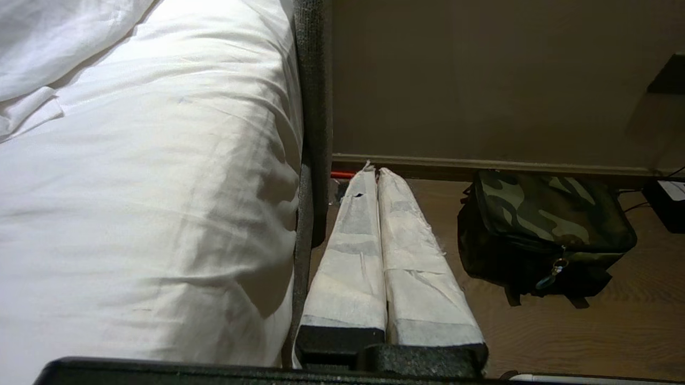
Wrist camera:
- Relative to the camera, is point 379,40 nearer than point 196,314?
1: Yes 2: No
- 2: No
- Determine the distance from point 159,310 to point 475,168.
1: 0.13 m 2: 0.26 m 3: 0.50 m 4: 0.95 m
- 4: 0.95 m
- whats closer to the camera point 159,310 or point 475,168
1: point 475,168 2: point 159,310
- 2: point 159,310
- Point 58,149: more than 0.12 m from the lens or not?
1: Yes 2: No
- 1: Yes
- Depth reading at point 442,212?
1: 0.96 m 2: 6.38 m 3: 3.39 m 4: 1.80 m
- 1: 0.96 m
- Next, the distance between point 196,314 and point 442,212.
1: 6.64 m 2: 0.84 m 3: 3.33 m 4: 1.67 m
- 2: 0.84 m
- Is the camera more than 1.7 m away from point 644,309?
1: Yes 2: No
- 2: No
